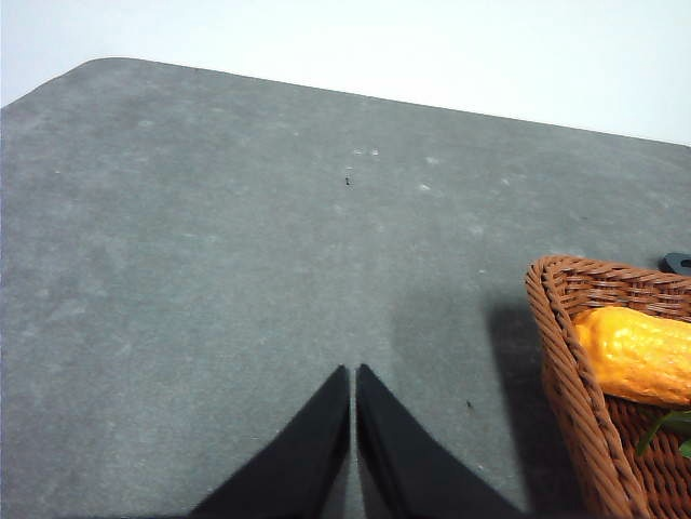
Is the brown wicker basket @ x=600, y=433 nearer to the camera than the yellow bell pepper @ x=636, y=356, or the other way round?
The brown wicker basket
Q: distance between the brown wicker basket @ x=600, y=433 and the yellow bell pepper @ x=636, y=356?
Around 3.2 in
